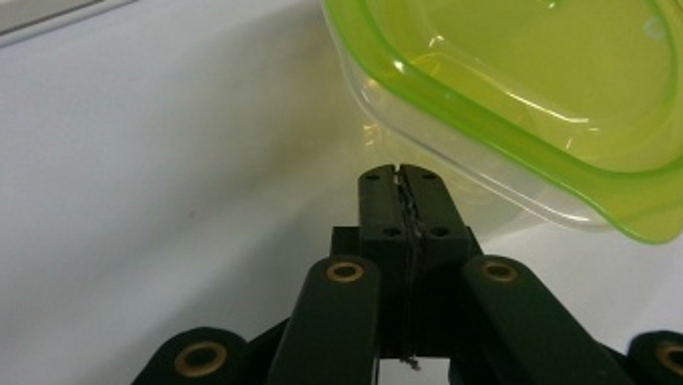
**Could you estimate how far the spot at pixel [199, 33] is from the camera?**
0.149 meters

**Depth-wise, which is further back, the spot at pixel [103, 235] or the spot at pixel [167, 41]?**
the spot at pixel [167, 41]

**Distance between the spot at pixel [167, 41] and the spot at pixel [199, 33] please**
0.011 meters

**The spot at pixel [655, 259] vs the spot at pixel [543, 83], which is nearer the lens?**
the spot at pixel [655, 259]

